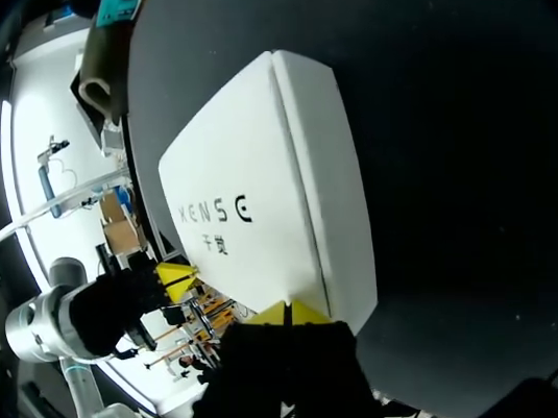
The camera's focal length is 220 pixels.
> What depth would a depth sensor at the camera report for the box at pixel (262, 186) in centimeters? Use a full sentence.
The box at pixel (262, 186) has a depth from the camera of 9.3 cm.
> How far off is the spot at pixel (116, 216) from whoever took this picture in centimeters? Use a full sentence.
The camera is separated from the spot at pixel (116, 216) by 141.8 cm.
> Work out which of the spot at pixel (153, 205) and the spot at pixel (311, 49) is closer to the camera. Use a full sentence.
Checking the spot at pixel (153, 205) against the spot at pixel (311, 49), the one with less depth is the spot at pixel (311, 49).
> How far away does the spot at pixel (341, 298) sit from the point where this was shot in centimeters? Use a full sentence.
The z-distance from the camera to the spot at pixel (341, 298) is 8.8 cm.
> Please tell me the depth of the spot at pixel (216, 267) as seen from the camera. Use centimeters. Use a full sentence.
The range from the camera to the spot at pixel (216, 267) is 16.8 cm.
